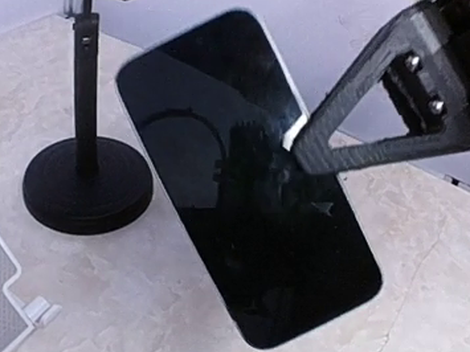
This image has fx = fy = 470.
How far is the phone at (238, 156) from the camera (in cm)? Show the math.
True span ~ 13.9 cm
Edge pixels: (178, 36), (322, 323)
Span in the image = sqrt((322 - 178)**2 + (323 - 36)**2) = 321 px
Depth = focal length * true span / span in the image = 470 * 13.9 / 321 = 20.4 cm
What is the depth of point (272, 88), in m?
0.190
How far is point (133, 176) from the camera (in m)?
0.378
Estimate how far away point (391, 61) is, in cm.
18.1
